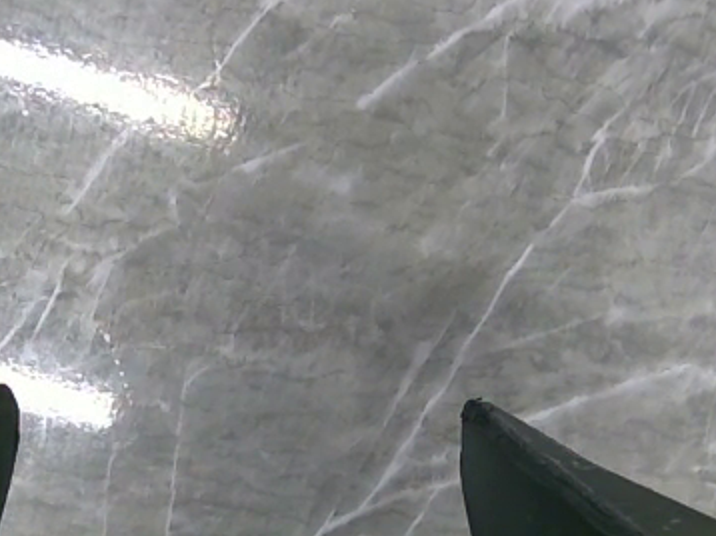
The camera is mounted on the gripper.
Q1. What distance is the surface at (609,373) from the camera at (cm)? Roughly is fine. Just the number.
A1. 30

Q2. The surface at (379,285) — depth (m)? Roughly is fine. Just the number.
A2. 0.28

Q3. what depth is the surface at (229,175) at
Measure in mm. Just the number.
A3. 262

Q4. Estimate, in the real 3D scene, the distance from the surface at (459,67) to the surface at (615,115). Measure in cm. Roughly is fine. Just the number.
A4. 6

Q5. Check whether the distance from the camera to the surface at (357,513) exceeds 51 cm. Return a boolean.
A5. false

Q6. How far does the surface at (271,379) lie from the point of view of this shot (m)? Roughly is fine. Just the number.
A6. 0.27

